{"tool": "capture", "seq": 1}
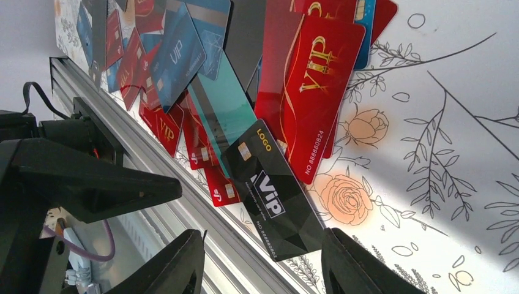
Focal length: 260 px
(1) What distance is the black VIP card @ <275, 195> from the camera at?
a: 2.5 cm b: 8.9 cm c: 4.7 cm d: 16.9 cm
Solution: d
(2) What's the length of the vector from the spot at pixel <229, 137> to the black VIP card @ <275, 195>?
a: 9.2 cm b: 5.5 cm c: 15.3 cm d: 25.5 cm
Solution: b
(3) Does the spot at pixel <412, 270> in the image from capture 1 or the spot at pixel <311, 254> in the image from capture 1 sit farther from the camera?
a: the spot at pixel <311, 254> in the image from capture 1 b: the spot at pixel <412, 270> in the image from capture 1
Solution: a
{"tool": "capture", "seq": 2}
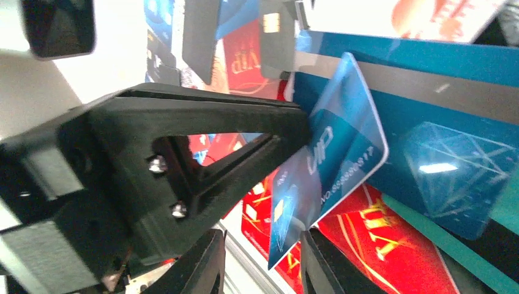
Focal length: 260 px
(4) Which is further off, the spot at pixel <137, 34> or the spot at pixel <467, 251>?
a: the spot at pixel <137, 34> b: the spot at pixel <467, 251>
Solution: a
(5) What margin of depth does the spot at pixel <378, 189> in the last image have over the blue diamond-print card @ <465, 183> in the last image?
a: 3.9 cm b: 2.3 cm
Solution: b
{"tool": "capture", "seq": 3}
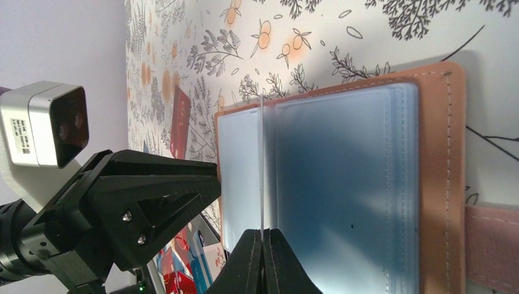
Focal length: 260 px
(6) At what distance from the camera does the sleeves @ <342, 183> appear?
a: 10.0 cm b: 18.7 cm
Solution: a
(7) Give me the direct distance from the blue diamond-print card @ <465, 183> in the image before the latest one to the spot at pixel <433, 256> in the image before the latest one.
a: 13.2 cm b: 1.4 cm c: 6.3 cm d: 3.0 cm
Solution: d
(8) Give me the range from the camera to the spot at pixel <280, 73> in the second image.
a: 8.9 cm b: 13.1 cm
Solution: b
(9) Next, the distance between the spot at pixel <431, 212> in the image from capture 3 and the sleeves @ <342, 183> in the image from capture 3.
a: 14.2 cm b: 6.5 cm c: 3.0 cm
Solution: c
